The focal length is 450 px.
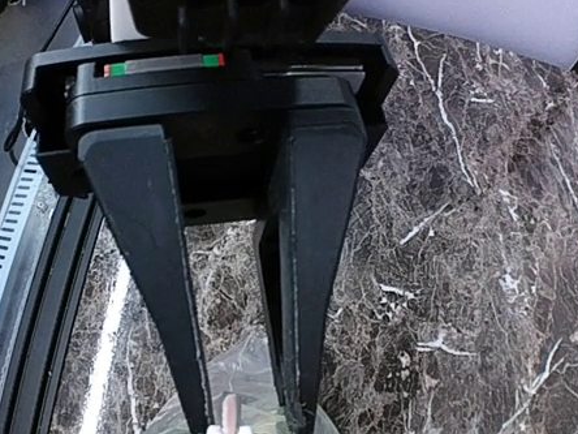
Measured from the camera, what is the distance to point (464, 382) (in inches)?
16.33

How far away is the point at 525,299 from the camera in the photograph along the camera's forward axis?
46.2 centimetres

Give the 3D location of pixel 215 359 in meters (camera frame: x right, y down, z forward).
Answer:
(-0.067, 0.132, 0.398)

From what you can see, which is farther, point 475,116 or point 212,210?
point 475,116

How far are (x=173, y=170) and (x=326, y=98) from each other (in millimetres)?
40

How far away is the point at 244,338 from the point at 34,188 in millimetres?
291

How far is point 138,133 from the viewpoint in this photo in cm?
9.4

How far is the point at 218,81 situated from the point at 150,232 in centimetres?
3.9

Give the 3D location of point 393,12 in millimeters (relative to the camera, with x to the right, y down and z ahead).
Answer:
(177, -328, 662)

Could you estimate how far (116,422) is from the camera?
36.0cm

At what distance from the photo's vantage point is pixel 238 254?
0.447 meters

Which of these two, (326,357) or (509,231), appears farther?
(509,231)

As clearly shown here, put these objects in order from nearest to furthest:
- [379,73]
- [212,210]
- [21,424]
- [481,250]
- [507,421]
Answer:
[379,73]
[212,210]
[21,424]
[507,421]
[481,250]

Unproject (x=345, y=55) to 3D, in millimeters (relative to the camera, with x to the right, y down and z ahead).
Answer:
(17, -45, 119)

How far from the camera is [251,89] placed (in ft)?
0.337

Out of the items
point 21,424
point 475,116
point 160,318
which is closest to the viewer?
point 160,318

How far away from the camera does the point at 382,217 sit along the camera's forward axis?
19.06 inches

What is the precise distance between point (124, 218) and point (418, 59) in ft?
1.982

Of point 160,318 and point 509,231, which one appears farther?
point 509,231

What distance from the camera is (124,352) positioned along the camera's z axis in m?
0.390

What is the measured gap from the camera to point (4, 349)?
0.369 metres

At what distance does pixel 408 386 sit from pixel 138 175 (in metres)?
0.391

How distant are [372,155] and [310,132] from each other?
0.430 m
